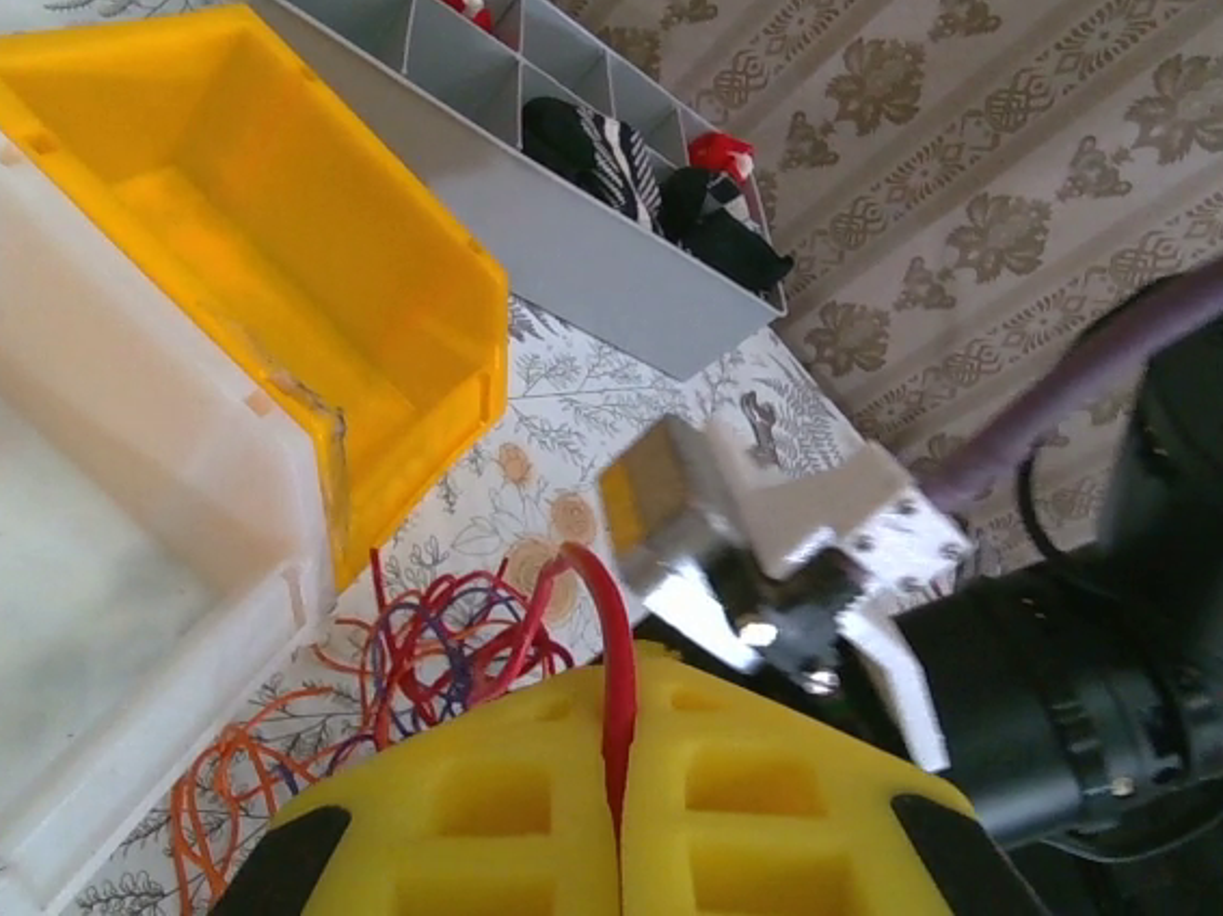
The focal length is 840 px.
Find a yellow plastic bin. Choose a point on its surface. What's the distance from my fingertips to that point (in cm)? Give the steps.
Where the fingertips would meet: at (617, 706), depth ≈ 9.4 cm
Yellow plastic bin: at (184, 128), depth ≈ 32.7 cm
Ahead = object depth - fingertip depth = 32.7 - 9.4 = 23.3 cm
Right of the fingertips ≈ -16.5 cm
Down from the fingertips ≈ -14.0 cm
Distance = √(ahead² + right² + down²) = √(23.3² + (-16.5)² + (-14.0)²) = 31.8 cm
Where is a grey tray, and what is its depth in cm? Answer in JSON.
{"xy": [461, 143], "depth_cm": 36.8}
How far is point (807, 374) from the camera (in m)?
0.646
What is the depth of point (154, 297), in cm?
22.2
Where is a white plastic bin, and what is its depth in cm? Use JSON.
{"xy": [115, 560], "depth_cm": 25.4}
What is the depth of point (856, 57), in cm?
59.2
